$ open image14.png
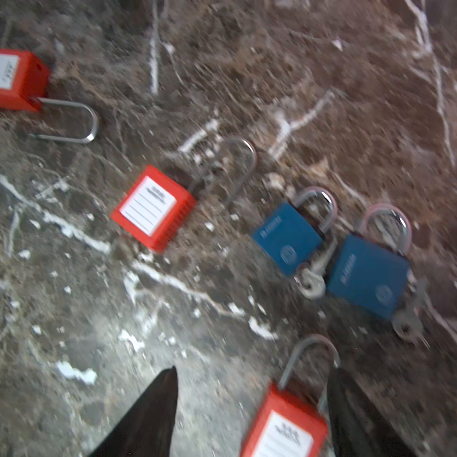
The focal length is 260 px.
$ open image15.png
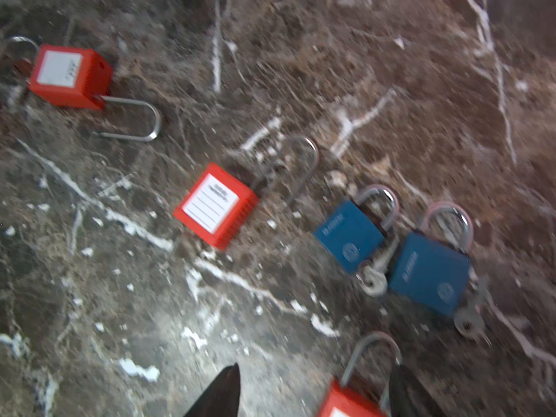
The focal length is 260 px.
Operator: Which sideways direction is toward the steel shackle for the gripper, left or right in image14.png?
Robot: right
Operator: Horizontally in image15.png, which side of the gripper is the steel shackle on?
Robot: right
